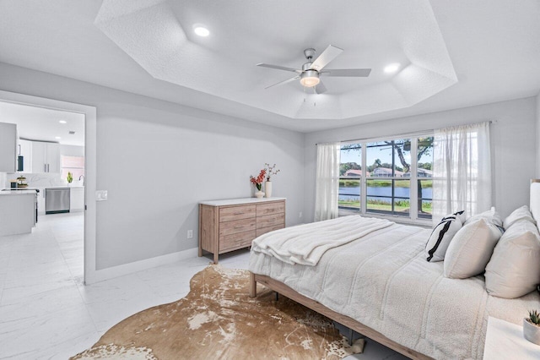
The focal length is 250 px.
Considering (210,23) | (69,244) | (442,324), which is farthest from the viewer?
(69,244)

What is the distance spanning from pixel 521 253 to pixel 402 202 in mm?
3595

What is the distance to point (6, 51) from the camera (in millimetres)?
2281

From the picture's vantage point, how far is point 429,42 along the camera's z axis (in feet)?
7.48

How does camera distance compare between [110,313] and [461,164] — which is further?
[461,164]

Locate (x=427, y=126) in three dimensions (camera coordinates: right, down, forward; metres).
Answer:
(2.65, -0.90, 4.21)

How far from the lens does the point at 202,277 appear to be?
317 centimetres

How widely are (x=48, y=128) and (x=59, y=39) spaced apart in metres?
6.06

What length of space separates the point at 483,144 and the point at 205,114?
166 inches

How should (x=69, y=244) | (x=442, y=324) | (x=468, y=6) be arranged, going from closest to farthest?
(x=442, y=324) → (x=468, y=6) → (x=69, y=244)

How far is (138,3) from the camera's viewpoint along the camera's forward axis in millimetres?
1852

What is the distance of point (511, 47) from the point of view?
2.09 m

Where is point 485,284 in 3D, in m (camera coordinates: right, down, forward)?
(1.25, 0.61, 1.45)

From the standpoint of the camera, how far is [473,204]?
3695 millimetres

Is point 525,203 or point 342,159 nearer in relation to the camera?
point 525,203

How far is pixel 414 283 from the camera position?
154cm

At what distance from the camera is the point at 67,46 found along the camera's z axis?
2.21 metres

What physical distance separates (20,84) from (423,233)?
4544mm

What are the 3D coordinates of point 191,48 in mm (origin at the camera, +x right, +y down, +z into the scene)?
(-853, -1419, 2699)

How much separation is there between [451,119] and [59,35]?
500 cm

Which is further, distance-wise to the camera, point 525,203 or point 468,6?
point 525,203

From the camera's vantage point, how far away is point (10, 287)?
9.37ft

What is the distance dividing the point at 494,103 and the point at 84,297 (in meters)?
5.78
